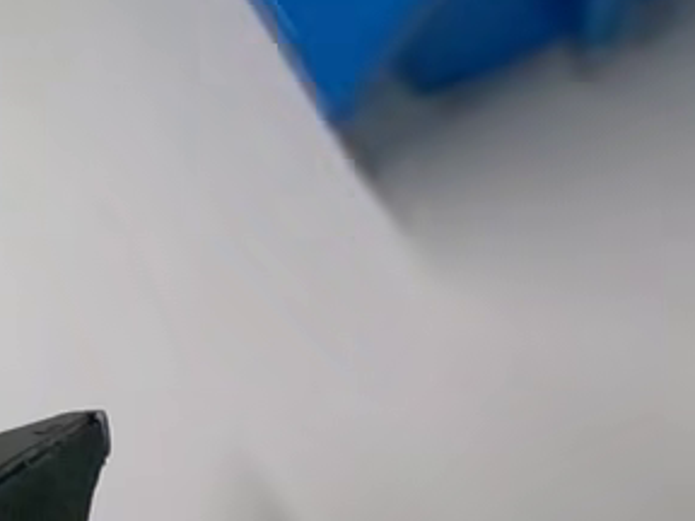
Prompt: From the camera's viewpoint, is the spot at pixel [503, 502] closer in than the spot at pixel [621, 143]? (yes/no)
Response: Yes

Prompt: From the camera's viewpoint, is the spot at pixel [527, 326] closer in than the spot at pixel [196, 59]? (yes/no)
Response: Yes

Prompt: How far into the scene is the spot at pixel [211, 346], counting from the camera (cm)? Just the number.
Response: 16.1

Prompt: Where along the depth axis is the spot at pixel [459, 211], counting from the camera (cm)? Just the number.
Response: 17.4

